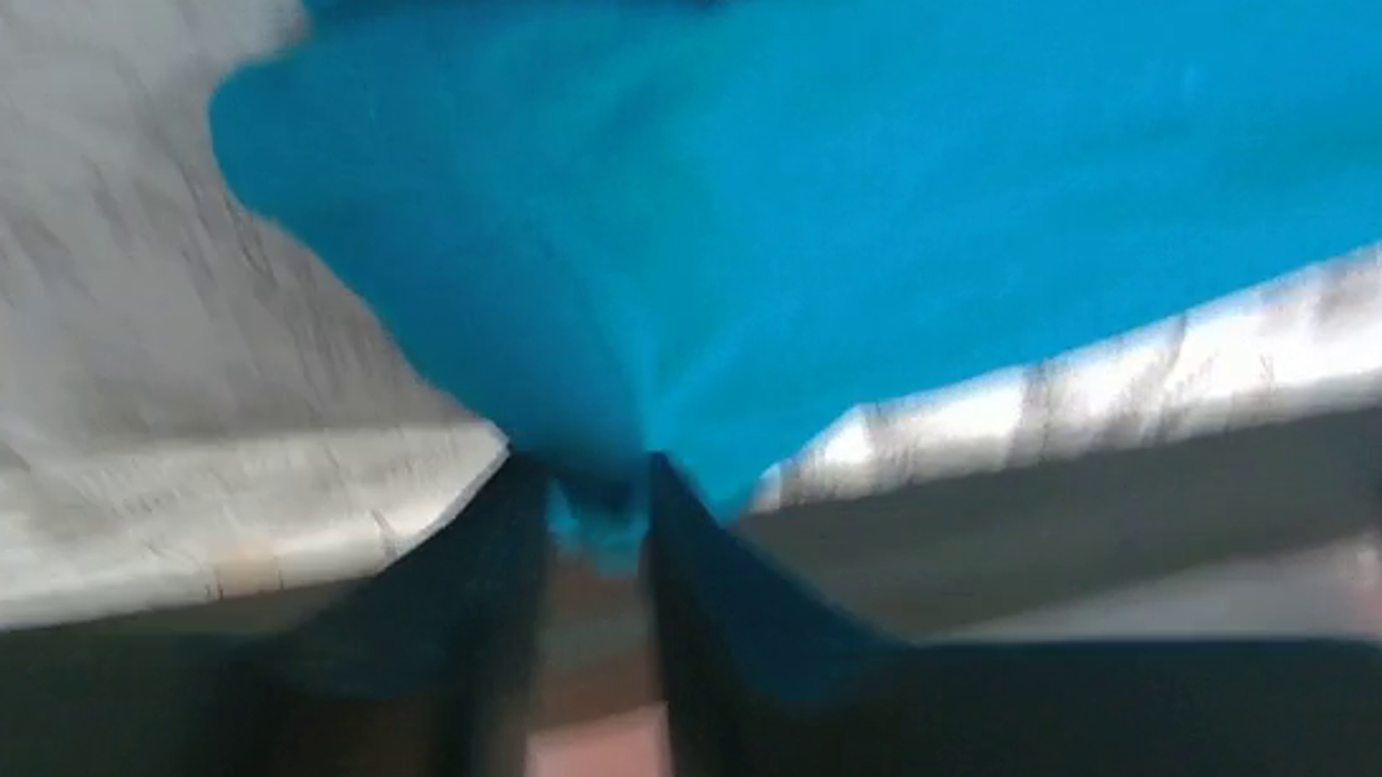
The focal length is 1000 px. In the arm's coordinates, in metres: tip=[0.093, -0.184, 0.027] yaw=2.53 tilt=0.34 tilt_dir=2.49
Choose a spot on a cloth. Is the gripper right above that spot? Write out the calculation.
Cloth: pixel (998, 46)
Spot straight below the gripper: (588, 465)
Offset right in the image ≈ 0.059 m
Offset up in the image ≈ 0.054 m
Image right, in the arm's axes = (cos(yaw), sin(yaw)) = (cos(2.53), sin(2.53)) = (-0.819, 0.574)
Image up, in the arm's axes = (-sin(yaw), cos(yaw)) = (-0.574, -0.819)
Move = offset right · image right + offset up · image up = 0.059 · (-0.819, 0.574) + 0.054 · (-0.574, -0.819) = (-0.079, -0.010) m
Target = tip + move = (0.093, -0.184) + (-0.079, -0.010) = (0.014, -0.194) m
Distance to move = √((-0.079)² + (-0.010)²) = 0.080 m
Lined up (within 0.02 m)? 0.080 ≥ 0.02, so no
